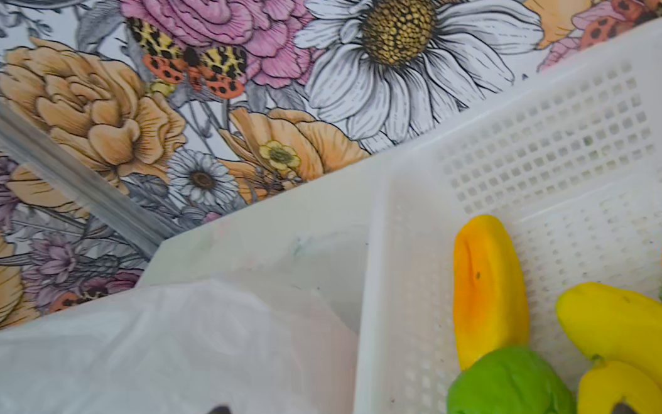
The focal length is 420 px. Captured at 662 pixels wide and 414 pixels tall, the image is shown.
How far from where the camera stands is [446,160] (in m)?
0.35

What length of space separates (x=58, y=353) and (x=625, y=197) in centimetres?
37.8

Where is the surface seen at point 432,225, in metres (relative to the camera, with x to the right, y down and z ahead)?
(0.092, 0.016, 0.368)

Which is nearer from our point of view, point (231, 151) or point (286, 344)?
point (286, 344)

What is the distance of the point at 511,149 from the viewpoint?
1.087ft

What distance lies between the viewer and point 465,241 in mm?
326

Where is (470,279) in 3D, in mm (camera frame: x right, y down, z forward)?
(104, 51, 303)

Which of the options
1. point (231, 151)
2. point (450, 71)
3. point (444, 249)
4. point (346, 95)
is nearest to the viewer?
point (444, 249)

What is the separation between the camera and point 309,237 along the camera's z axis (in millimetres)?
574

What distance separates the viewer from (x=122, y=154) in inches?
31.50

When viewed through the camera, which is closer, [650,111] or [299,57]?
[650,111]

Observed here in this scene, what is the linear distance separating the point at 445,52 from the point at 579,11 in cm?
15.7

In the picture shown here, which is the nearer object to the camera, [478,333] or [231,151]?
[478,333]

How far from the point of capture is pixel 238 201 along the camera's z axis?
814 mm

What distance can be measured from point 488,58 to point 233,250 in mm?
454

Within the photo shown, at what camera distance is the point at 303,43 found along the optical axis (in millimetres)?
545

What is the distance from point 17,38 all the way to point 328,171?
449 mm

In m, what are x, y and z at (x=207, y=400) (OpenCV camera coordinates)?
(-0.065, 0.100, 0.260)

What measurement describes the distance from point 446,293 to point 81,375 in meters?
0.23

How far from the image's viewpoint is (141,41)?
619 millimetres

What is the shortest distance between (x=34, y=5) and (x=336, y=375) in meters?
0.61

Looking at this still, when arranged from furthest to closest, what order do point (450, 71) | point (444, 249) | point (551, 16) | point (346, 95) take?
point (346, 95) → point (450, 71) → point (551, 16) → point (444, 249)

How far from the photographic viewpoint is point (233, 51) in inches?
23.15
